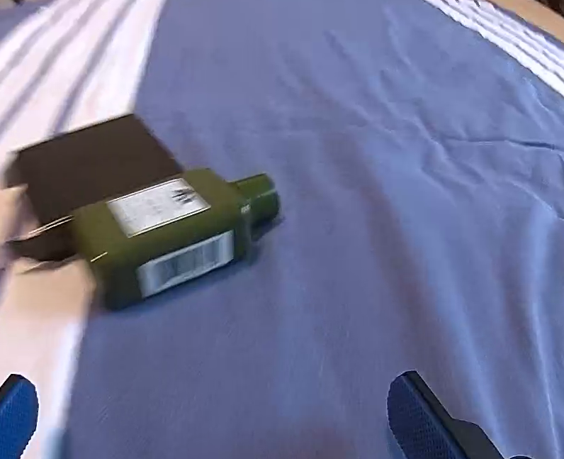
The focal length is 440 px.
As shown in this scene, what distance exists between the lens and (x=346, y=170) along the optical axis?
0.221m

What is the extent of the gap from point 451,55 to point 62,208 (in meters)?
0.435

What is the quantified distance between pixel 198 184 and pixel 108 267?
0.052m

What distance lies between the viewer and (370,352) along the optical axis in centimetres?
14.0

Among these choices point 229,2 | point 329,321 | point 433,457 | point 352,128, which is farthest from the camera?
point 229,2

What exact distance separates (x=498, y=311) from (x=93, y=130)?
20.7cm

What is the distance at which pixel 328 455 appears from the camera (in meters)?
0.114

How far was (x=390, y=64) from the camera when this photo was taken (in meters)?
0.376

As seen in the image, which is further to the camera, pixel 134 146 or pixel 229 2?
pixel 229 2

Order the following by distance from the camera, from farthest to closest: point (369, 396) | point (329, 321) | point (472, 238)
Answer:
point (472, 238)
point (329, 321)
point (369, 396)

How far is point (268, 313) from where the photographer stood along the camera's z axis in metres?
0.151

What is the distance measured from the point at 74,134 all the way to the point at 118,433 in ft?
0.510

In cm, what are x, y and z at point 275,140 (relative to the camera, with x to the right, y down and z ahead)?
(-0.3, -5.0, 24.3)

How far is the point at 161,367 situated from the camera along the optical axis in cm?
13.2

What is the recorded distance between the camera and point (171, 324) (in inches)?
5.70

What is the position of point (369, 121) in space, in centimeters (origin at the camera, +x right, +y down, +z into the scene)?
(5.7, -6.9, 27.2)

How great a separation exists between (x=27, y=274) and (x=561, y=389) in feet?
0.731

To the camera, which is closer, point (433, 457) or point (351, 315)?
point (433, 457)

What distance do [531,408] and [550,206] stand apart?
0.506ft

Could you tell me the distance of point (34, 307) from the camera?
14.7cm

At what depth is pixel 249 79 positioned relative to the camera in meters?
0.310

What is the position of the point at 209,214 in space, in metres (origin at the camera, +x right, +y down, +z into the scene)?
(-0.026, -0.005, 0.156)

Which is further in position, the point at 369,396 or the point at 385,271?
the point at 385,271
